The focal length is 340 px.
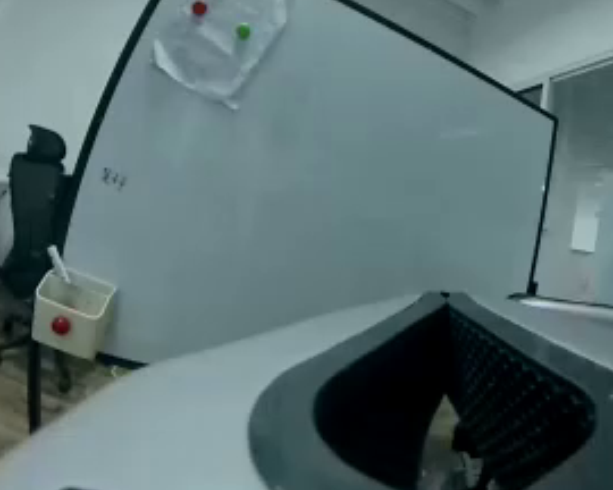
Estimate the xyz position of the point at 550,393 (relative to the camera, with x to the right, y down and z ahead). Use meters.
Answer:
(0.049, 0.037, 0.065)

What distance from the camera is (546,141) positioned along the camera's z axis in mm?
880

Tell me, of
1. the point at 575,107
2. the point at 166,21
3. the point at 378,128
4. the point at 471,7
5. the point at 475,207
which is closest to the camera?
the point at 166,21

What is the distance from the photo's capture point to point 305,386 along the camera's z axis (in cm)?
7.8

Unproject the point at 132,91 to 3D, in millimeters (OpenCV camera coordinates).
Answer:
(-353, -265, 637)

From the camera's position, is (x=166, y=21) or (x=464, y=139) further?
(x=464, y=139)

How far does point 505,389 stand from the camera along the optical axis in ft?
0.268

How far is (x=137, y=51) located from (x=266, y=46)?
10.27 inches

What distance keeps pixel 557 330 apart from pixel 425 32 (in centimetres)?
325.8

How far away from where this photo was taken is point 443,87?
2.516 ft

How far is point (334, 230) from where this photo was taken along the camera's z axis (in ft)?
2.551

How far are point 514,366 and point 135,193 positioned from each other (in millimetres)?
720

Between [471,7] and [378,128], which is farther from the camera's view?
[471,7]

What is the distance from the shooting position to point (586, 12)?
122.8 centimetres

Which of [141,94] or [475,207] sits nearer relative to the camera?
[141,94]

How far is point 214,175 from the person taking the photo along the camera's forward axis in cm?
70.3

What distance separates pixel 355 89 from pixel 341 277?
42.7cm

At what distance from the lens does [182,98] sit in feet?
2.160

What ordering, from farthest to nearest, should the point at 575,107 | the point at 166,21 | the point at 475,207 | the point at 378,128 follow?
the point at 575,107 > the point at 475,207 > the point at 378,128 > the point at 166,21

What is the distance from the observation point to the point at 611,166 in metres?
1.193

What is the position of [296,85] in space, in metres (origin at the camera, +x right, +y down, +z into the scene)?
(-0.037, -0.331, 0.695)

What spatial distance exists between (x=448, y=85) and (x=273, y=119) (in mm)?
463

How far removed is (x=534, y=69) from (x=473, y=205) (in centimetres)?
170.6
